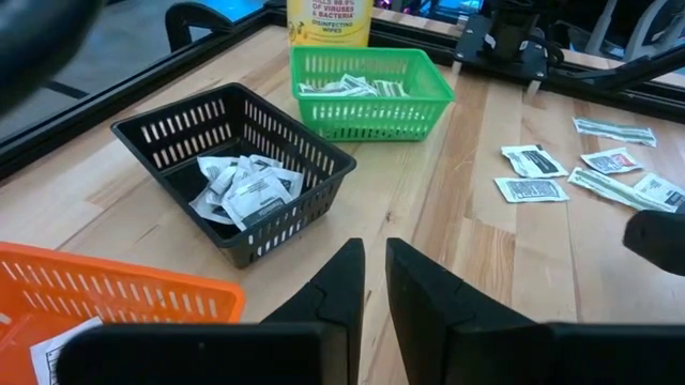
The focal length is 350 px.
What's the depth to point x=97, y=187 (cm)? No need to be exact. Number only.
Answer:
29
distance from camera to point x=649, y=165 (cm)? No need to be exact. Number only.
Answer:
37
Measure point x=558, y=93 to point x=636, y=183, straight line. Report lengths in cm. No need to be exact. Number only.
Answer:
18
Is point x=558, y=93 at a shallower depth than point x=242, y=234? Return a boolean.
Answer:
False
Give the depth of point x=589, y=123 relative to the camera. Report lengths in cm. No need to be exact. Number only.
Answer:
43
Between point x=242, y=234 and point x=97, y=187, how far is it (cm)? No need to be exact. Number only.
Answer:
17
